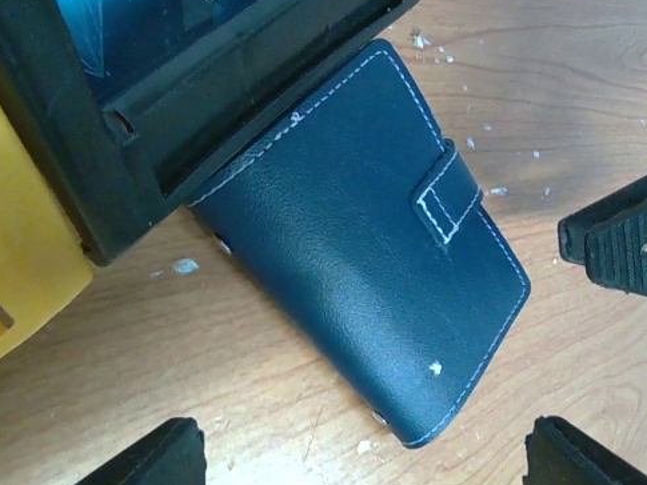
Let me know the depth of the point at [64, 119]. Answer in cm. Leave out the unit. 7.2
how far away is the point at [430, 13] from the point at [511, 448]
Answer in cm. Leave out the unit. 17.6
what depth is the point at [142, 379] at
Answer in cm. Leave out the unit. 12.9
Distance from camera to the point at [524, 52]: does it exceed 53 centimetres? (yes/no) No
